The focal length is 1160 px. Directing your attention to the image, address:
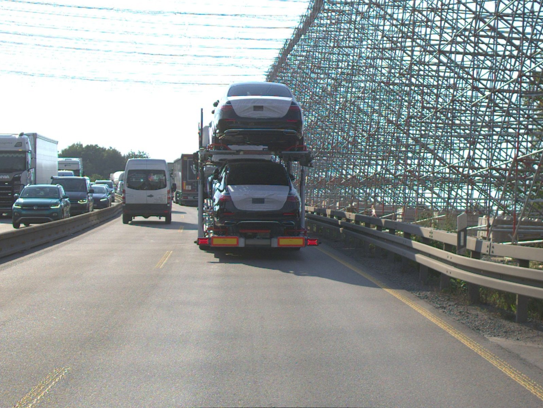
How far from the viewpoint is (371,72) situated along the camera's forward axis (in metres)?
64.0

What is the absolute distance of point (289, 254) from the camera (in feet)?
86.4

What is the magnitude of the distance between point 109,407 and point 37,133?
47.3m

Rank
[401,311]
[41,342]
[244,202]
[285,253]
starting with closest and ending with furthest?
[41,342], [401,311], [244,202], [285,253]

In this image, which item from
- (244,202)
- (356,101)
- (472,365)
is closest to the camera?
(472,365)

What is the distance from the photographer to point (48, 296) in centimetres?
1576

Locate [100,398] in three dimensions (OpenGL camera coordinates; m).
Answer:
(-1.23, -1.39, -8.38)

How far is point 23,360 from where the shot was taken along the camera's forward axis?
33.1 feet

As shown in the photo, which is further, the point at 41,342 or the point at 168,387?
the point at 41,342

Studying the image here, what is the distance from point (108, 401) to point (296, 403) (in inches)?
52.5

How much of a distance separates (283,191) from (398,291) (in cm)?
660

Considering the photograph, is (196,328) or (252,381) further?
(196,328)

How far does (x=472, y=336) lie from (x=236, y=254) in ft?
46.8

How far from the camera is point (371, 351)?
1102cm

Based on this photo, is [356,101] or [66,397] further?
[356,101]

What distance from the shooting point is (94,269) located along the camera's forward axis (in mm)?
20781

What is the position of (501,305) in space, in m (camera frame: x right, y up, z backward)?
(3.06, -1.34, -15.45)

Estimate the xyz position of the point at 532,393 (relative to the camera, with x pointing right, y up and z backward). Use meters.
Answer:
(1.97, -1.42, -8.79)

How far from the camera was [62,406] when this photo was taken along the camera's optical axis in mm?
8130

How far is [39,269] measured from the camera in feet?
67.7

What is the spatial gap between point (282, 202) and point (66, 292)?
8002 mm

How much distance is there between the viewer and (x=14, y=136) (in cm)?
5284

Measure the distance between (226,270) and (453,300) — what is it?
6.01 meters
